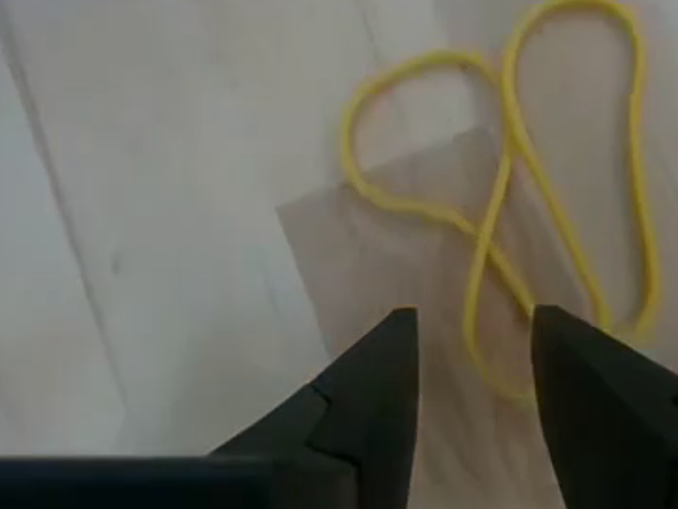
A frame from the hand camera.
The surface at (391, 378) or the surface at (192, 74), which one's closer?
the surface at (391, 378)
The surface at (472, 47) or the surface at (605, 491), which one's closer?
the surface at (605, 491)
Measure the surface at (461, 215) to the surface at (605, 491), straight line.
Approximately 6.3cm.
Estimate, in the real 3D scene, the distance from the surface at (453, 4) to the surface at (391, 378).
roughly 8.5cm
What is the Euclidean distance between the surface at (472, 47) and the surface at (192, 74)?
About 6.0cm, straight-line.
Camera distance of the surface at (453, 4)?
The depth is 12.4cm.
